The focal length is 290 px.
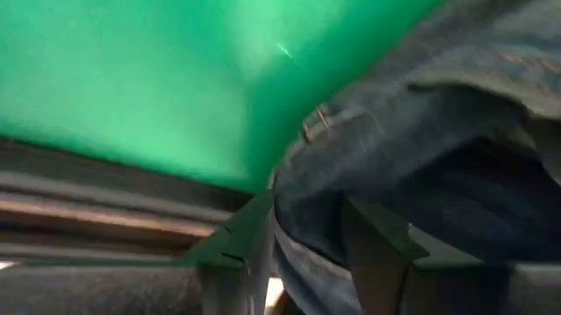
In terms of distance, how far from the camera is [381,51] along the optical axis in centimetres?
12.4

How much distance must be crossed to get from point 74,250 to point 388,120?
7.24 inches

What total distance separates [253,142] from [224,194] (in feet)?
0.14

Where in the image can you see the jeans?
(309, 210)

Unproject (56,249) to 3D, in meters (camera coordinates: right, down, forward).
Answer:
(-0.128, 0.052, 0.161)

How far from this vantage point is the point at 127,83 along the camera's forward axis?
0.380 feet

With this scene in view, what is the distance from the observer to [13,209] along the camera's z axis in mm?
131

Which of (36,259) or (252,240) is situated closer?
(252,240)

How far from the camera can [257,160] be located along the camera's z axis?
0.522 ft

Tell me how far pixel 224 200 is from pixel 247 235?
4.23 inches

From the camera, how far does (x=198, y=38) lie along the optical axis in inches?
4.25

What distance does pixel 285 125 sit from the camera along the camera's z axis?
0.14 metres

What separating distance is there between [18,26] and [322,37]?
106 mm

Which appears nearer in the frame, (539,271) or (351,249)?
(539,271)

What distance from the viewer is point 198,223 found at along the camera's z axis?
17.1cm

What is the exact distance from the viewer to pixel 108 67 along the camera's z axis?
0.360 ft

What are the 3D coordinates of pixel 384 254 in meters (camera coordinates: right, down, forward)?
(0.026, 0.024, 0.071)

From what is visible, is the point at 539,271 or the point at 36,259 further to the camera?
the point at 36,259
